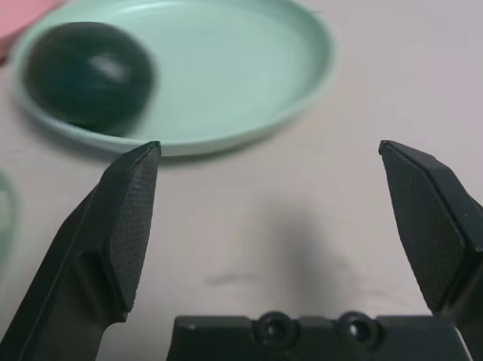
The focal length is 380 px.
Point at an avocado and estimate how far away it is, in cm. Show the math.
Location: (87, 75)
Edge pixels: (31, 50), (148, 99)
Size in the image = sqrt((148 - 31)^2 + (99 - 50)^2) = 127 px
Physical size ≈ 5.5 cm
Distance = focal length * physical size / size in the image = 380 * 5.5 / 127 = 16.5 cm
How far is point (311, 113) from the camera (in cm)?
21.6
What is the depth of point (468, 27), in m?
0.290
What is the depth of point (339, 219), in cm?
16.7
